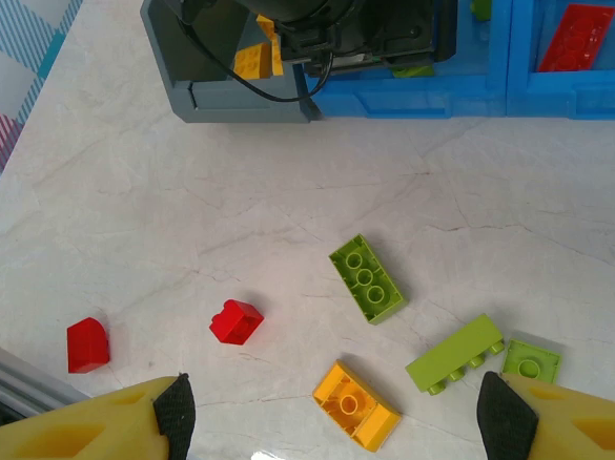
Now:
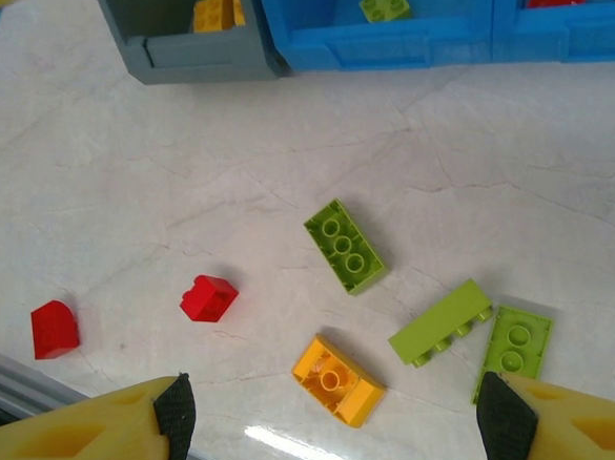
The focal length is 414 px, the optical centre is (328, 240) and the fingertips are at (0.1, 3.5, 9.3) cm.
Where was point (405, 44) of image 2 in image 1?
[427, 97]
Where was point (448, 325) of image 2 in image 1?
[462, 356]
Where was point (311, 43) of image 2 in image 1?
[342, 93]
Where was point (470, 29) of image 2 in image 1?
[486, 88]
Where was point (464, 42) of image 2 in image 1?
[480, 98]
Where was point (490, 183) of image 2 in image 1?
[503, 225]
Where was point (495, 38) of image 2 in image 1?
[509, 96]
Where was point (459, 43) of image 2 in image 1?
[477, 99]
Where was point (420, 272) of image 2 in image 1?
[436, 305]
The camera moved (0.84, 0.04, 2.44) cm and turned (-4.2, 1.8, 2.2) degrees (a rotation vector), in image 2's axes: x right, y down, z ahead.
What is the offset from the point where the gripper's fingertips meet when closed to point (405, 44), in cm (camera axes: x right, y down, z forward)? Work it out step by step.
In image 1: (427, 97)
Lens distortion: small
Corrected for the turn = (427, 97) rotated by (4.2, -1.8, -2.2) degrees = (410, 60)
Shift in y = 60 - 44 = 16 px
Pixels from centre = 60 - 240 = -180 px
Depth = (focal length · move down - pixels from centre · move ahead) / shift = (414 · 0.04 - (-180) · 2.44) / 16 = (16.56 - (-439.2)) / 16 = 455.76 / 16 = 28.5 cm
Right of the camera = (x - centre x) · depth / focal length = (405 - 328) · 28.5 / 414 = 5.3 cm
Down from the camera = (y - centre y) · depth / focal length = (44 - 240) · 28.5 / 414 = -13.5 cm
Offset = (right, down, depth) - fingertips = (5.3, -13.5, 28.5) - (0.1, 3.5, 9.3) = (5.2, -17.0, 19.2) cm
Between the fingers? no
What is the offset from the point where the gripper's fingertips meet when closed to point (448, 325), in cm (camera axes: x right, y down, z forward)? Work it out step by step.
In image 1: (462, 356)
Lens distortion: small
Corrected for the turn = (462, 356) rotated by (4.2, -1.8, -2.2) degrees = (449, 318)
Shift in y = 318 - 325 = -7 px, too small to triangulate
Estimated depth ≈ 24.5 cm
Right of the camera = (x - centre x) · depth / focal length = (448 - 328) · 24.5 / 414 = 7.1 cm
Down from the camera = (y - centre y) · depth / focal length = (325 - 240) · 24.5 / 414 = 5.0 cm
Offset = (right, down, depth) - fingertips = (7.1, 5.0, 24.5) - (0.1, 3.5, 9.3) = (7.0, 1.5, 15.2) cm
Between the fingers? no
